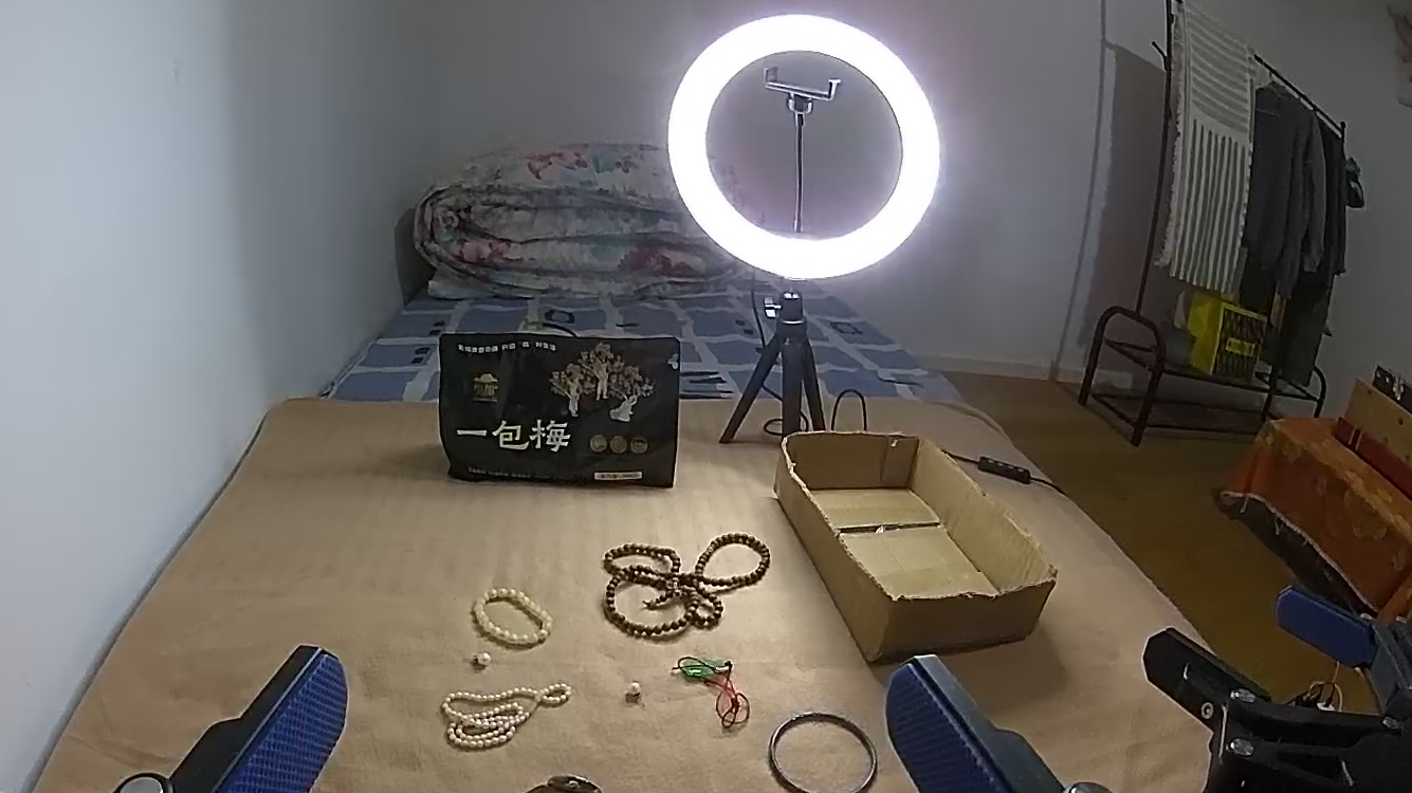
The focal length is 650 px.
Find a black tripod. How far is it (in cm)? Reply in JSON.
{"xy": [799, 377], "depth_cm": 64.9}
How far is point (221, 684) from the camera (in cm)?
39.1
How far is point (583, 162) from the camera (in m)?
1.261
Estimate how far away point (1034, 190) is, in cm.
174.6
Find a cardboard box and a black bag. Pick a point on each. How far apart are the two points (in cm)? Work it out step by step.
Cardboard box: at (922, 564), depth: about 53.8 cm
Black bag: at (529, 407), depth: about 63.7 cm
Difference across the image: about 39.0 cm
Depth difference = 63.7 - 53.8 = 9.9 cm
Distance = sqrt(difference across the image^2 + depth difference^2) = sqrt(39.0^2 + 9.9^2) = 40.2 cm
